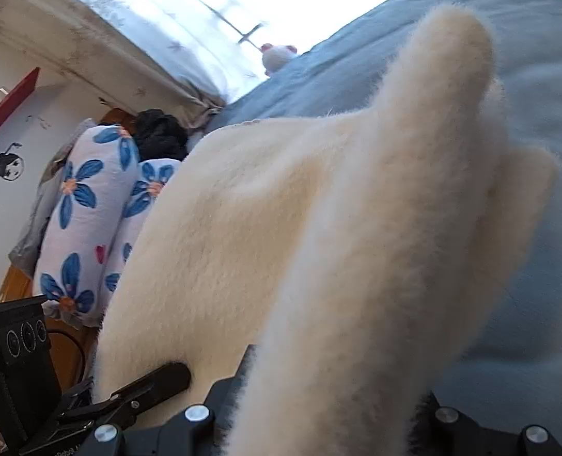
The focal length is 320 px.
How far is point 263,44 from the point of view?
1198 mm

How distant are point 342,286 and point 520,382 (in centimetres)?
16.2

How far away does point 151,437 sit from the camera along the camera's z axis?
6.6cm

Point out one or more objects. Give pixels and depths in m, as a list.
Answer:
- cream fleece (360,277): 0.061 m
- plush toy (279,56): 1.161 m

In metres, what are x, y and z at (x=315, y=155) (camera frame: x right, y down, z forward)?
(0.017, -0.038, 0.159)

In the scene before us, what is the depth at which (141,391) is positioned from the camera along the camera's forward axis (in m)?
0.134

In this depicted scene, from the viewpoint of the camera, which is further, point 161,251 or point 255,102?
point 255,102

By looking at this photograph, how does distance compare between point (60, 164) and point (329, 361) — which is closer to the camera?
point (329, 361)

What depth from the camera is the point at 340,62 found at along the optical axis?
0.661 metres

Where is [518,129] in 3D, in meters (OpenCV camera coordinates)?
(0.216, -0.103, 0.226)

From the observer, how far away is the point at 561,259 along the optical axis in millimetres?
147

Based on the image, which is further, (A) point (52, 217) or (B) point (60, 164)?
(B) point (60, 164)

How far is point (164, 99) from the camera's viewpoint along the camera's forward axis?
138.3 cm

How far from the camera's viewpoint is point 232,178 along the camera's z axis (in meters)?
0.192

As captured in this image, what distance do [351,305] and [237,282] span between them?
97mm

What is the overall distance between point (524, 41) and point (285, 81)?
74.6 cm

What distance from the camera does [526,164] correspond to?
79 millimetres

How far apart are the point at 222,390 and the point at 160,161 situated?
1.115m
